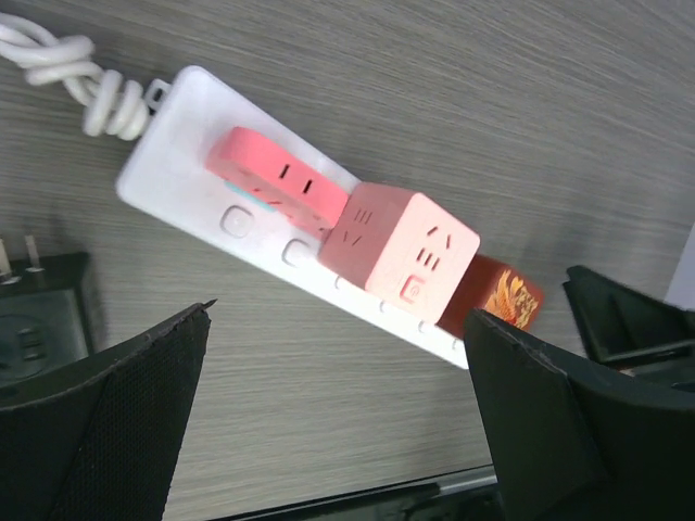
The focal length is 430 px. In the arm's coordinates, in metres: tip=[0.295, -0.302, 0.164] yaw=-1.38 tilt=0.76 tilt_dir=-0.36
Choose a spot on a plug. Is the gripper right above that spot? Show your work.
Plug: pixel (394, 244)
Where the gripper would land: (252, 251)
Offset right in the image ≈ 0.058 m
Offset up in the image ≈ 0.009 m
Image right, in the arm's axes = (cos(yaw), sin(yaw)) = (cos(-1.38), sin(-1.38)) = (0.190, -0.982)
Image up, in the arm's axes = (-sin(yaw), cos(yaw)) = (0.982, 0.190)
Move = offset right * image right + offset up * image up = 0.058 * (0.190, -0.982) + 0.009 * (0.982, 0.190) = (0.020, -0.055) m
New position = tip + move = (0.295, -0.302) + (0.020, -0.055) = (0.315, -0.357) m
Distance to move = sqrt(0.020^2 + (-0.055)^2) = 0.059 m
Lined up (within 0.02 m)? 0.059 >= 0.02, so no
